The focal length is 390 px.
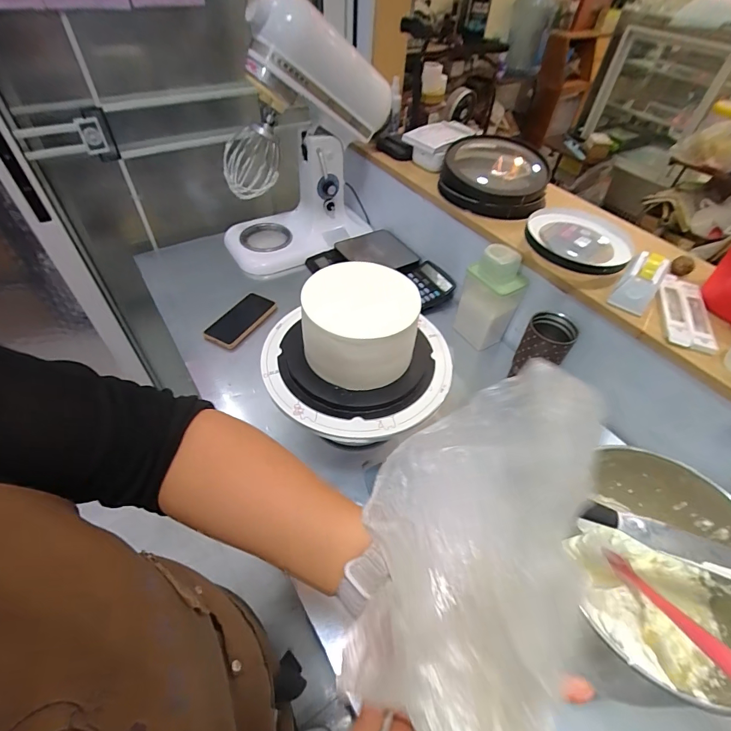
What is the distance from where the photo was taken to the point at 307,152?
95.2 centimetres

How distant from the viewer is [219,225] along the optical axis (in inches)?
56.27

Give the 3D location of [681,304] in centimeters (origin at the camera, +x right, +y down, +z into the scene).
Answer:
(51.9, -10.0, 64.2)

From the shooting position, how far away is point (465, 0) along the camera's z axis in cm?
184.7

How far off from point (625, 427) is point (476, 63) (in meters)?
2.468

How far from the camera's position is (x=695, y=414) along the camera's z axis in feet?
1.915

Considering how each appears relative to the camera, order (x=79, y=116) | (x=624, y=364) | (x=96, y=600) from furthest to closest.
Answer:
(x=79, y=116) > (x=624, y=364) > (x=96, y=600)

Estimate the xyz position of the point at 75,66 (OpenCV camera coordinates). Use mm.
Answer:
(-675, -695, 911)

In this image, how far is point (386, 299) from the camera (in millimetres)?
573

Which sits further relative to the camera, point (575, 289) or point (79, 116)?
point (79, 116)

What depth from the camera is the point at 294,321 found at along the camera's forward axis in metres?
0.657

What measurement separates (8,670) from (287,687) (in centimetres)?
34.1

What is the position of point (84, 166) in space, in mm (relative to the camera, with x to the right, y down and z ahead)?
(-821, -581, 1144)

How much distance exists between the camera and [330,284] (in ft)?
1.871

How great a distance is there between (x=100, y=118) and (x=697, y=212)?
92.63 inches

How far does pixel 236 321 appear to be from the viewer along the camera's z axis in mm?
821

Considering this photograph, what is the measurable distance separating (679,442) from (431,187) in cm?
68.7

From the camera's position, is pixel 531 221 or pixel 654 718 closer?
pixel 531 221

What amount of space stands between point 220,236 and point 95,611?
1.048 meters

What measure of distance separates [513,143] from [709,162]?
4.610ft

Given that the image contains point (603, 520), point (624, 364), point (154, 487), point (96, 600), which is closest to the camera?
point (96, 600)

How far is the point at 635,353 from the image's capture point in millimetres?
616
